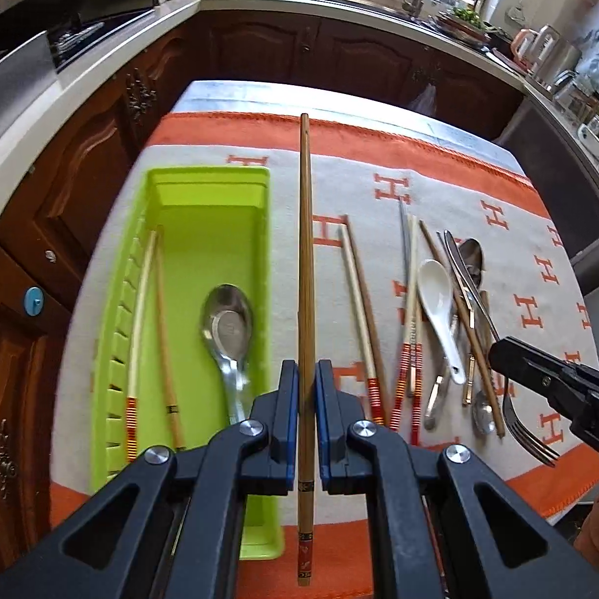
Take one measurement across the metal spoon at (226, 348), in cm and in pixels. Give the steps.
Actual size ≈ 8.7 cm
Opposite edges: (226, 284), (226, 399)
Size in the image = 399 - 284 = 115 px
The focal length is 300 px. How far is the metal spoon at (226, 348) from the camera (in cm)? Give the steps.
Distance = focal length * actual size / size in the image = 300 * 8.7 / 115 = 22.7 cm
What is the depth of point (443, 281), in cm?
27.3
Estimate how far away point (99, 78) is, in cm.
27.3
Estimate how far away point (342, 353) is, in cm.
23.6
